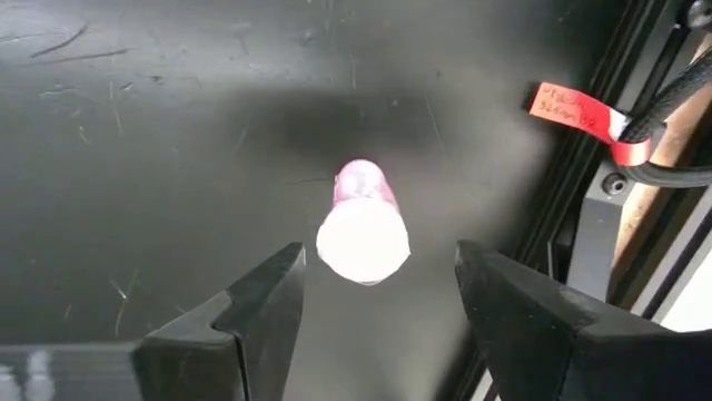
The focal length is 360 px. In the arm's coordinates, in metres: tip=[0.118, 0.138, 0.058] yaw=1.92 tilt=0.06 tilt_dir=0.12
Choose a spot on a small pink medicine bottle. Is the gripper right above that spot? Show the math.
Small pink medicine bottle: pixel (363, 223)
Where the gripper would land: (388, 258)
Gap right in the picture ≈ -0.008 m
Gap up in the picture ≈ 0.016 m
Picture right, in the arm's axes = (cos(yaw), sin(yaw)) = (cos(1.92), sin(1.92)) = (-0.342, 0.940)
Picture up, in the arm's axes = (-sin(yaw), cos(yaw)) = (-0.940, -0.342)
Move = gap right × picture right + gap up × picture up = -0.008 × (-0.342, 0.940) + 0.016 × (-0.940, -0.342) = (-0.012, -0.013) m
New position = tip + move = (0.118, 0.138) + (-0.012, -0.013) = (0.106, 0.125) m
Distance to move = √((-0.012)² + (-0.013)²) = 0.018 m
Lined up (within 0.02 m)? 0.018 < 0.02, so yes
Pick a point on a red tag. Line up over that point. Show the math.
Red tag: pixel (569, 108)
Where the gripper would land: (388, 258)
Gap right in the picture ≈ 0.074 m
Gap up in the picture ≈ 0.035 m
Picture right, in the arm's axes = (cos(yaw), sin(yaw)) = (cos(1.92), sin(1.92)) = (-0.342, 0.940)
Picture up, in the arm's axes = (-sin(yaw), cos(yaw)) = (-0.940, -0.342)
Move = gap right × picture right + gap up × picture up = 0.074 × (-0.342, 0.940) + 0.035 × (-0.940, -0.342) = (-0.058, 0.058) m
New position = tip + move = (0.118, 0.138) + (-0.058, 0.058) = (0.060, 0.196) m
Distance to move = √((-0.058)² + 0.058²) = 0.082 m
Lined up before moving (within 0.02 m)? 0.082 ≥ 0.02, so no
